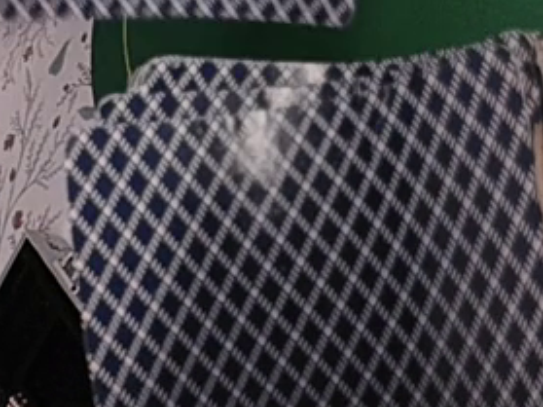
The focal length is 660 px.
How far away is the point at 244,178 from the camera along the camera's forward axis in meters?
0.068

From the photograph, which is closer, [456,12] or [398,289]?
[398,289]

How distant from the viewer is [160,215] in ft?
0.227

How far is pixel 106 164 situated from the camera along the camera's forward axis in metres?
0.069

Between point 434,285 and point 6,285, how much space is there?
1.330 feet

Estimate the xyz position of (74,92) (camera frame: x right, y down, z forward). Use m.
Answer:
(-0.148, -0.080, 0.477)

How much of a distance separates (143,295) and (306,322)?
0.018 m

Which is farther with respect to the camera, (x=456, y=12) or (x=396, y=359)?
(x=456, y=12)

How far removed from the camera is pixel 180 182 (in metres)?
0.069

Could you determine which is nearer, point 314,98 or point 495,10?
point 314,98

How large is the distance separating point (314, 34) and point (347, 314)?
306 millimetres

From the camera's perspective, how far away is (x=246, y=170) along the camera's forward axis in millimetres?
68

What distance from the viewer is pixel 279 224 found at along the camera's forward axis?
0.069m

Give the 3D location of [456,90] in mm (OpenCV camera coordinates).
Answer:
(19, -12, 66)

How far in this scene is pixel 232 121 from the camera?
0.068 metres

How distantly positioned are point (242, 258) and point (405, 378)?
0.021m

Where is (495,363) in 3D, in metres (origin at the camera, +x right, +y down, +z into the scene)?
(0.023, 0.017, 0.065)

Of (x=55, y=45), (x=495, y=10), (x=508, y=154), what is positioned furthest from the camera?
(x=55, y=45)

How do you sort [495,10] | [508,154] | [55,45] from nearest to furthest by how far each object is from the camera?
[508,154]
[495,10]
[55,45]

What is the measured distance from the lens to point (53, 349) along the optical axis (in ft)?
1.321

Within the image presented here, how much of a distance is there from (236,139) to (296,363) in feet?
0.080

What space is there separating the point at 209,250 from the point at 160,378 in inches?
0.64

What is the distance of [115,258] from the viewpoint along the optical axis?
7.0 cm
